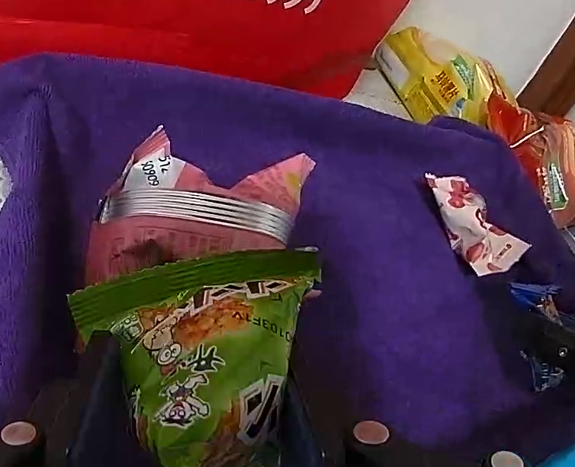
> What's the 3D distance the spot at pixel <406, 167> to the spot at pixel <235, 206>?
0.175 m
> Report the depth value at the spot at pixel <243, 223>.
Close to 0.142 m.
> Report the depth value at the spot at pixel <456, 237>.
Somewhere near 0.273 m.
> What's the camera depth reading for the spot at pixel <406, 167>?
Its depth is about 0.288 m.
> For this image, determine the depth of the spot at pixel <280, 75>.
Approximately 0.249 m.
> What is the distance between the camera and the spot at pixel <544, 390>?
Around 0.234 m.
